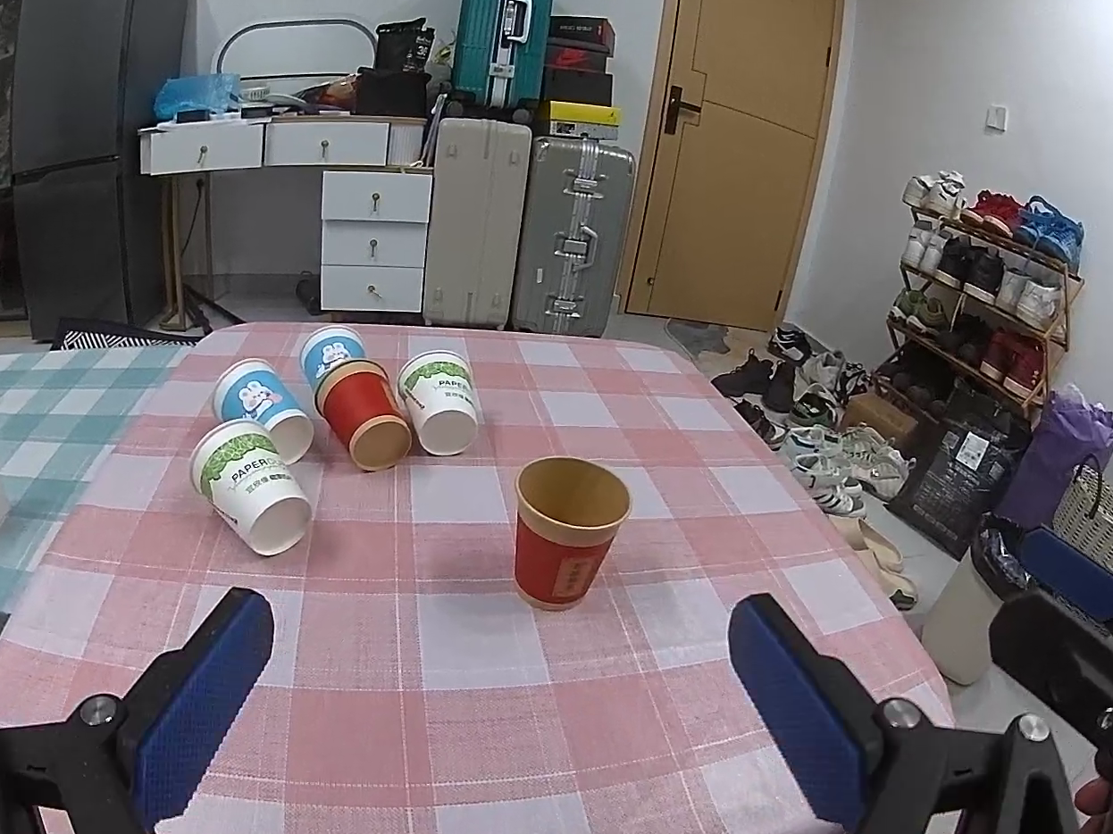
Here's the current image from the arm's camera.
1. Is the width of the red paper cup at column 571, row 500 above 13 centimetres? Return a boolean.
False
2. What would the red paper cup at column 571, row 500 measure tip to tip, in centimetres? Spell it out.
Ten centimetres
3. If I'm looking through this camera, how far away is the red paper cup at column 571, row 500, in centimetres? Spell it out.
Thirty-eight centimetres
